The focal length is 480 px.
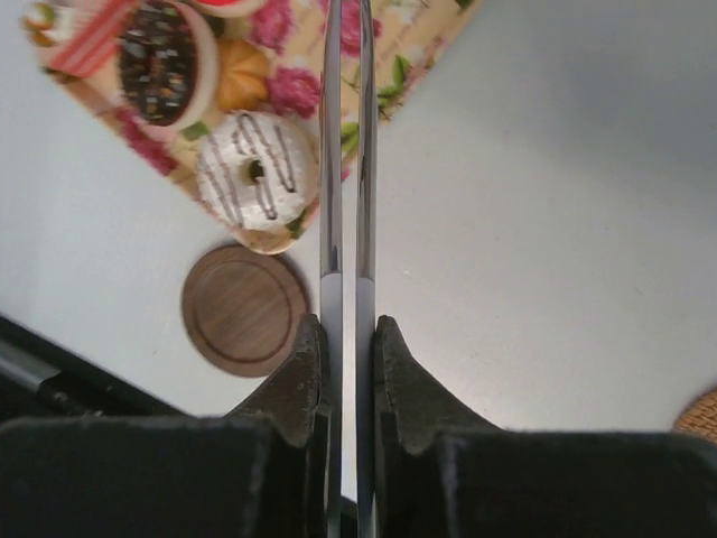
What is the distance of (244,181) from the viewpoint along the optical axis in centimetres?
27.8

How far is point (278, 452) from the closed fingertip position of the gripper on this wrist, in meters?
0.117

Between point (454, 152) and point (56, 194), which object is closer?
point (454, 152)

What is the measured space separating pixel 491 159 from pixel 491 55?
0.057m

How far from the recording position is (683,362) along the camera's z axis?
0.902 feet

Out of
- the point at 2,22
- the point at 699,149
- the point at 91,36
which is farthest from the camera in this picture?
the point at 2,22

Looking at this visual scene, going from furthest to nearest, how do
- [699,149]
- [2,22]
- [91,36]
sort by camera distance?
[2,22] > [91,36] > [699,149]

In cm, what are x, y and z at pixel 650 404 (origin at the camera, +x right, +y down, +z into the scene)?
(17.3, 8.0, 28.2)

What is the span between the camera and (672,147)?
0.847 ft

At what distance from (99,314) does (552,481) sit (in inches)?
14.62

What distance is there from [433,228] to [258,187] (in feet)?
0.344

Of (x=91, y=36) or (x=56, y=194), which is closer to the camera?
(x=91, y=36)

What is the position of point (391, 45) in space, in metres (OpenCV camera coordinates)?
(0.019, -0.127, 0.274)

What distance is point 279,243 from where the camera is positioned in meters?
0.294

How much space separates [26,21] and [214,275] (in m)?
0.175

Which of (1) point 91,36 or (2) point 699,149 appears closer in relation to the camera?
(2) point 699,149

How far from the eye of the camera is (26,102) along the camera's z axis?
328mm

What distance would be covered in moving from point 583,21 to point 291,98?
167 millimetres

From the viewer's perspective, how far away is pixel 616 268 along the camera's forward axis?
0.898ft

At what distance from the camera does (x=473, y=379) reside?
0.985 ft

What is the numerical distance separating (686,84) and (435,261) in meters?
0.163

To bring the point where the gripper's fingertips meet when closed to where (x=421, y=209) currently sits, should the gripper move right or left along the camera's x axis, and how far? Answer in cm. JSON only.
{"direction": "right", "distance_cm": 3.8}

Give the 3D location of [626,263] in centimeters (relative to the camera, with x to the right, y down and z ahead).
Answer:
(15.3, -0.3, 27.2)

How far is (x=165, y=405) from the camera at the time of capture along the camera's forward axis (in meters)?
0.349

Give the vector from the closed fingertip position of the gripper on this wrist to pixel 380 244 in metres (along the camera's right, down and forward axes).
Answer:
(0.014, -0.032, 0.149)

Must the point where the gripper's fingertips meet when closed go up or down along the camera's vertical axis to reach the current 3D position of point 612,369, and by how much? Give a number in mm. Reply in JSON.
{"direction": "down", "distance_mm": 42}

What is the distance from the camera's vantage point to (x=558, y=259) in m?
0.279
